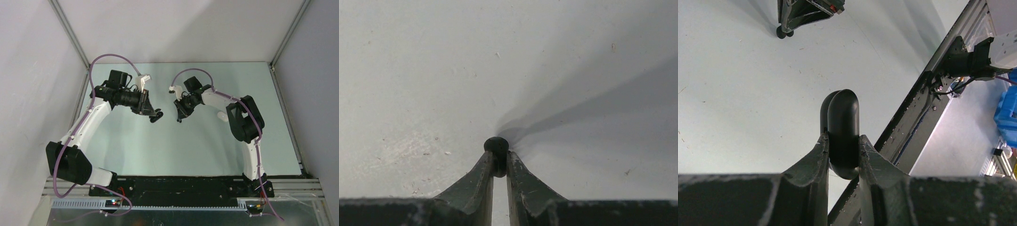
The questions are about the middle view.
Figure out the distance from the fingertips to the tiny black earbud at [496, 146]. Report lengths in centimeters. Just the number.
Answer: 1.0
